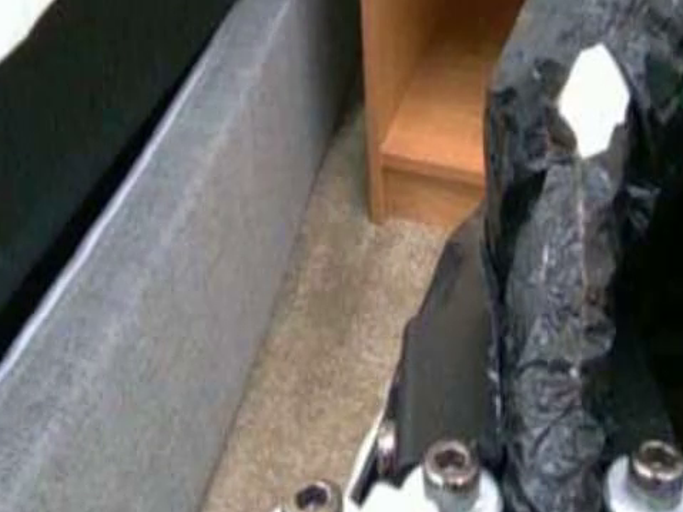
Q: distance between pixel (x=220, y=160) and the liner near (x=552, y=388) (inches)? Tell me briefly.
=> A string stretched from pixel (x=220, y=160) to the liner near (x=552, y=388) would measure 18 in.
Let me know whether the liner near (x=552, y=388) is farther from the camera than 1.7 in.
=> Yes
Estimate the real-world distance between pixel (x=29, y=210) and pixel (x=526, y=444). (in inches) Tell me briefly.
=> The distance from pixel (x=29, y=210) to pixel (x=526, y=444) is 15 in.
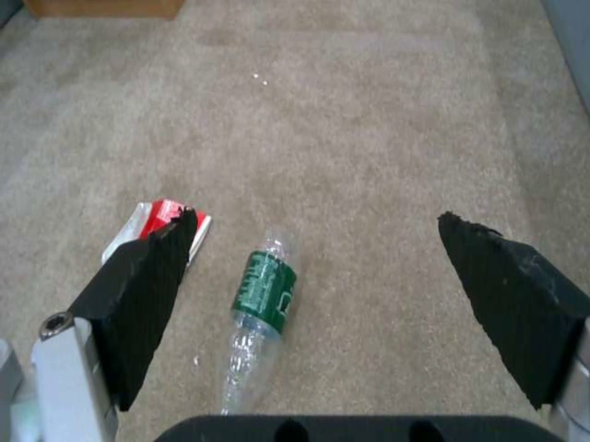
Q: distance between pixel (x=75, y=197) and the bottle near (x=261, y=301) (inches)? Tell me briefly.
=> A string stretched from pixel (x=75, y=197) to the bottle near (x=261, y=301) would measure 15 in.
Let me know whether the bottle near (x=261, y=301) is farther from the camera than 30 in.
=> No
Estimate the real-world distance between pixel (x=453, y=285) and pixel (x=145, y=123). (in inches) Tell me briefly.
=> The distance from pixel (x=453, y=285) to pixel (x=145, y=123) is 21 in.
